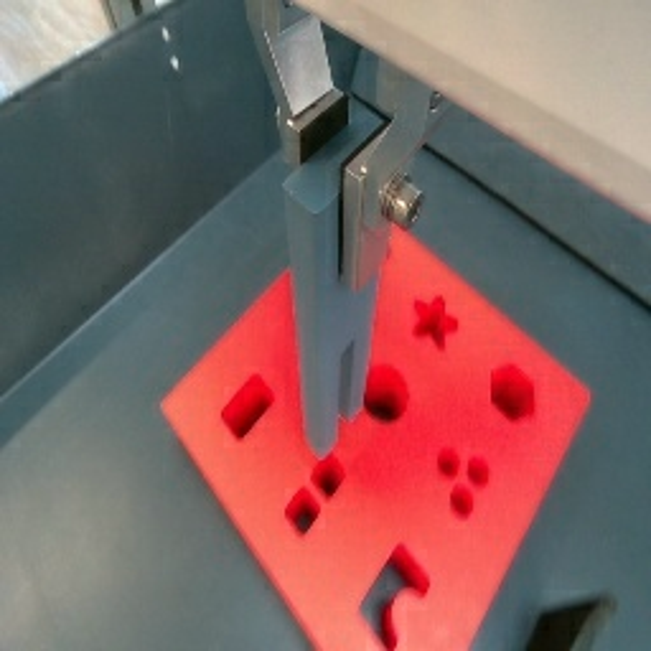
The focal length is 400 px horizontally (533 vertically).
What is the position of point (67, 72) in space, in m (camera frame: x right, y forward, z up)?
(-0.202, 0.316, 0.153)

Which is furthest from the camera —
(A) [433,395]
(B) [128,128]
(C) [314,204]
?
(B) [128,128]

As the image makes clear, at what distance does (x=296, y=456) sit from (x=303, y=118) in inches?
7.67

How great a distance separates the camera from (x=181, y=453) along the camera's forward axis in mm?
327

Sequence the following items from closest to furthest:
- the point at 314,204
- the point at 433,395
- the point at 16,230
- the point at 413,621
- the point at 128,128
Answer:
the point at 314,204
the point at 413,621
the point at 433,395
the point at 16,230
the point at 128,128

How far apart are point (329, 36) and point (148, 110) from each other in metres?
0.23

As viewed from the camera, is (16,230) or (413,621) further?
(16,230)

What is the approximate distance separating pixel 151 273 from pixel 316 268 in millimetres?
325

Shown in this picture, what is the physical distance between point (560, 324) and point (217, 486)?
32.9 cm

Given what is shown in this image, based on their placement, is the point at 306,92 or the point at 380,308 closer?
the point at 306,92

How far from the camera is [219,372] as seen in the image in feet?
1.00

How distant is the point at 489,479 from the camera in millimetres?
268

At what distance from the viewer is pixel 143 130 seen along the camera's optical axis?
0.36 m

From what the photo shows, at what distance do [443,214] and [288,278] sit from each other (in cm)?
20.0

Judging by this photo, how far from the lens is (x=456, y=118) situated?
455mm

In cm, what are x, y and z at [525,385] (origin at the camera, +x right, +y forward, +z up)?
(15.9, 30.3, -3.5)

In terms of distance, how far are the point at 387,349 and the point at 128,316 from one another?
252mm

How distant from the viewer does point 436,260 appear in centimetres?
34.7

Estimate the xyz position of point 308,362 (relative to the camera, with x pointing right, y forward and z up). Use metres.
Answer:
(-0.004, 0.172, -0.012)

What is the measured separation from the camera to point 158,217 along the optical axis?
402 millimetres

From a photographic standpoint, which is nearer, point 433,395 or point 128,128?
point 433,395

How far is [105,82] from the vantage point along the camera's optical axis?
33.3 cm

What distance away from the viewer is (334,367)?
181 mm
